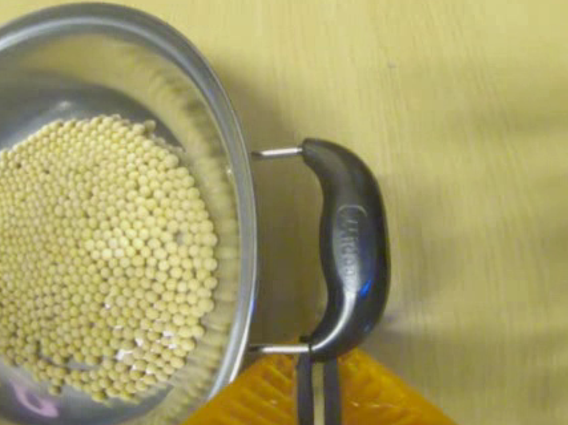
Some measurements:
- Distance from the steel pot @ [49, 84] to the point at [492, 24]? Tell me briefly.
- Going straight from the point at [492, 24] to the steel pot @ [49, 84] covers 29.2cm.
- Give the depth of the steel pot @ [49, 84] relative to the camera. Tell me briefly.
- Seen from the camera, the steel pot @ [49, 84] lies at a depth of 22.8cm.
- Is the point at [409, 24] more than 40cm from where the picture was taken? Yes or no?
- no
